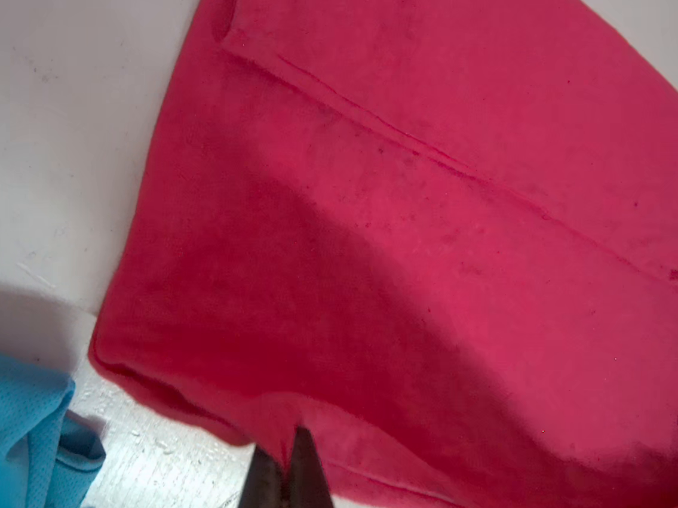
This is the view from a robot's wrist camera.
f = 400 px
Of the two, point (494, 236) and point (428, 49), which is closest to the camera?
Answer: point (428, 49)
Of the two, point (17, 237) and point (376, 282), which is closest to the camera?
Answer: point (17, 237)
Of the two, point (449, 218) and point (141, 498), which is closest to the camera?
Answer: point (141, 498)
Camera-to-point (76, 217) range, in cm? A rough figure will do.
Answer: about 14 cm
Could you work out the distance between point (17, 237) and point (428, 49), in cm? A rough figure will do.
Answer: about 20 cm
